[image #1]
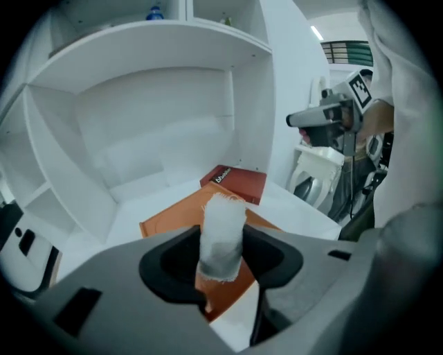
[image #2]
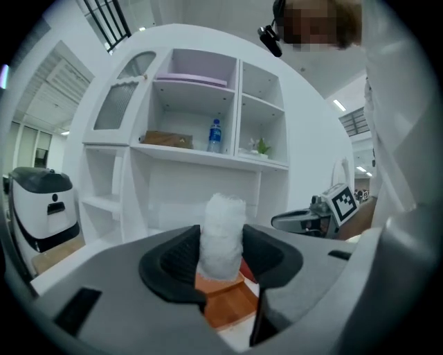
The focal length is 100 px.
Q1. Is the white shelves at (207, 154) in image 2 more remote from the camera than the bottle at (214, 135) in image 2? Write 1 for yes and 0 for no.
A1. 0

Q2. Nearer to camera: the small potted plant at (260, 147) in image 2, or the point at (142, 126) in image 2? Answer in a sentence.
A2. Of the small potted plant at (260, 147) in image 2 and the point at (142, 126) in image 2, the camera is closer to the point at (142, 126) in image 2.

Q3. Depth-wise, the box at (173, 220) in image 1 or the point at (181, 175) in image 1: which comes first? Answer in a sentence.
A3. In the depth comparison of the box at (173, 220) in image 1 and the point at (181, 175) in image 1, the closer one is the box at (173, 220) in image 1.

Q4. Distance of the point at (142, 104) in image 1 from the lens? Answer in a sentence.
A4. Judging by eye, the point at (142, 104) in image 1 is 31.6 cm from the camera.

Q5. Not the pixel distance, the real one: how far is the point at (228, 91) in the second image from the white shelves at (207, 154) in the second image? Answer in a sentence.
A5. From the point at (228, 91) in the second image to the white shelves at (207, 154) in the second image it is 32.9 cm.

